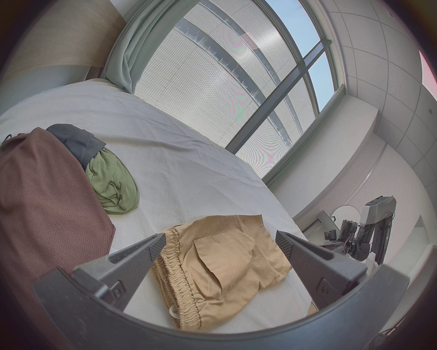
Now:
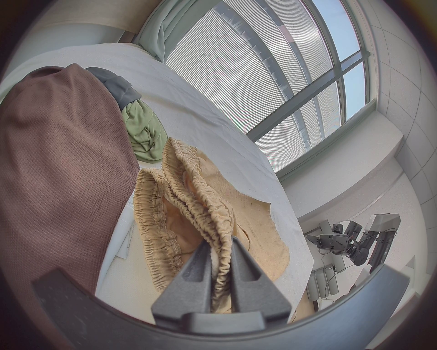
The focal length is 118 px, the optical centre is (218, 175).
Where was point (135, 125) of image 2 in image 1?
[100, 182]
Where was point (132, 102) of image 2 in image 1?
[94, 157]
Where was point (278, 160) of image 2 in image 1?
[263, 164]
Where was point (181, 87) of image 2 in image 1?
[150, 117]
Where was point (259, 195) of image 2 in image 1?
[245, 211]
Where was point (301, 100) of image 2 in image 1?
[273, 102]
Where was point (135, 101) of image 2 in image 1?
[97, 154]
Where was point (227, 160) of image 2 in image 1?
[205, 186]
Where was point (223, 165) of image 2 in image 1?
[200, 193]
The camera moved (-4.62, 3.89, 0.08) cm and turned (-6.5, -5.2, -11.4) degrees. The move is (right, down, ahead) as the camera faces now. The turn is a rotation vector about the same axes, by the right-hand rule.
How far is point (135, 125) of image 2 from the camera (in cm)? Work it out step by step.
Same point in image 1: (100, 182)
Lens distortion: too large to triangulate
Depth by eye ≈ 16.7 cm
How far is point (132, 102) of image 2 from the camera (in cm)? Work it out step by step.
Same point in image 1: (94, 157)
Lens distortion: too large to triangulate
Depth by eye ≈ 16.9 cm
